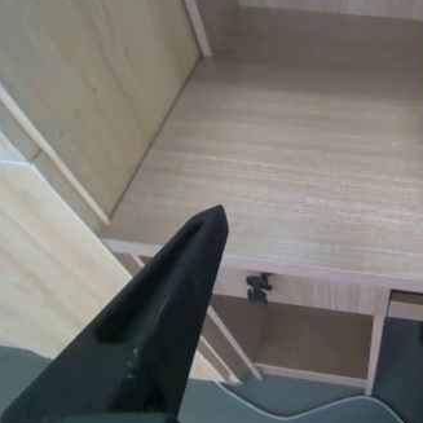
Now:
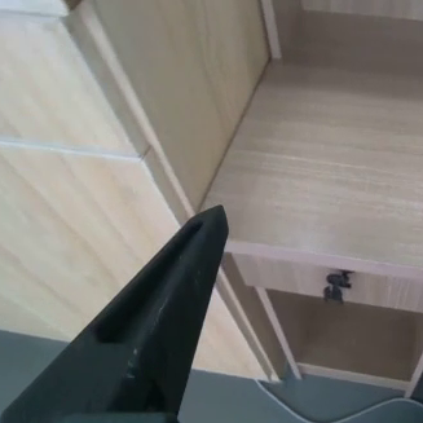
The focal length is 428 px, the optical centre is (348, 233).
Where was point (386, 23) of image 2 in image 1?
[322, 19]
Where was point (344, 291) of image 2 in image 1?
[267, 293]
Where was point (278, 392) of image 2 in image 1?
[239, 391]
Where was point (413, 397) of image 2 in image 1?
[373, 395]
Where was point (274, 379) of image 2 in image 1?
[234, 380]
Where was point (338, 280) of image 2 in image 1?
[257, 282]
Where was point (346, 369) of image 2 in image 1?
[303, 368]
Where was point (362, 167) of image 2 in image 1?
[284, 166]
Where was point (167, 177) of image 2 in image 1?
[68, 181]
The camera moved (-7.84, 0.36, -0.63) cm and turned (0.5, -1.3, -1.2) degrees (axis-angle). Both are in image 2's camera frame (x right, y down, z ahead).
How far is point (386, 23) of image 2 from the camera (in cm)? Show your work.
Same point in image 1: (322, 19)
Lens distortion: small
Without the rotation = (322, 19) rotated by (-0.5, 1.3, 1.2) degrees = (336, 23)
Disparity in x = 336 - 386 = -50 px
Pixels from centre = 336 - 348 = -12 px
Depth = (focal length * move right - pixels from centre * move ahead) / disparity = (428 * (-7.84) - (-12) * (-0.63)) / (-50) = (-3355.52 - 7.56) / (-50) = -3363.08 / (-50) = 67.3 cm
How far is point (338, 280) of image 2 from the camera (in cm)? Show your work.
Same point in image 1: (257, 282)
Lens distortion: small
Without the rotation = (257, 282) rotated by (-0.5, 1.3, 1.2) degrees = (266, 284)
Disparity in x = 266 - 338 = -72 px
Pixels from centre = 266 - 348 = -82 px
Depth = (focal length * move right - pixels from centre * move ahead) / disparity = (428 * (-7.84) - (-82) * (-0.63)) / (-72) = (-3355.52 - 51.66) / (-72) = -3407.18 / (-72) = 47.3 cm
